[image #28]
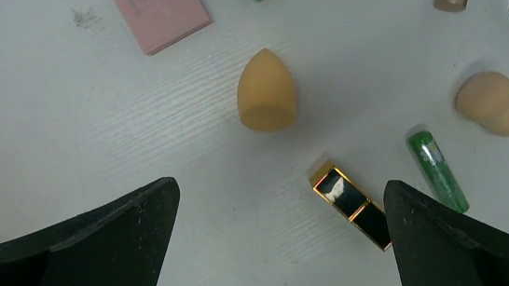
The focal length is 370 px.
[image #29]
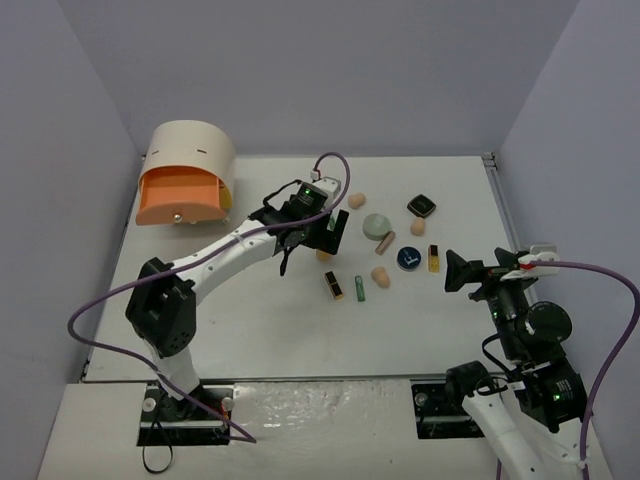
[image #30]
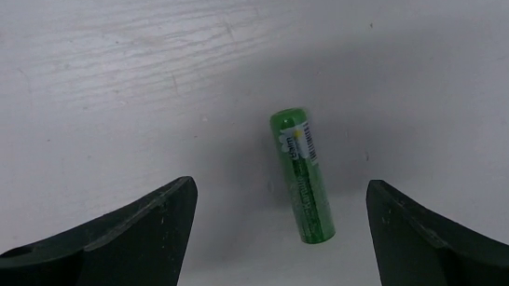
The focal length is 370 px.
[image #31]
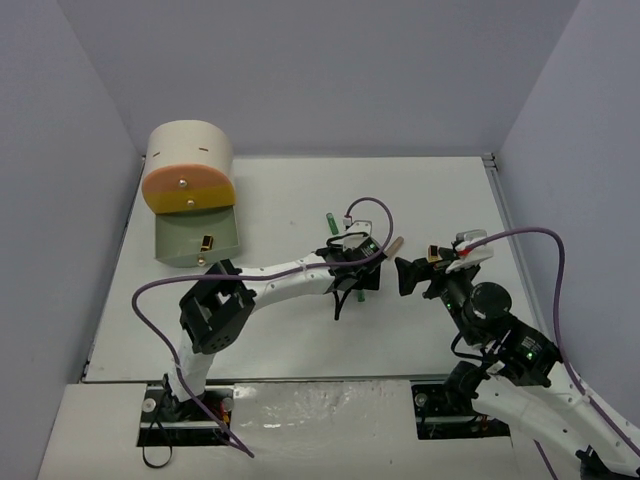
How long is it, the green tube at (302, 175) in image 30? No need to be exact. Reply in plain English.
About 0.07 m, I think.

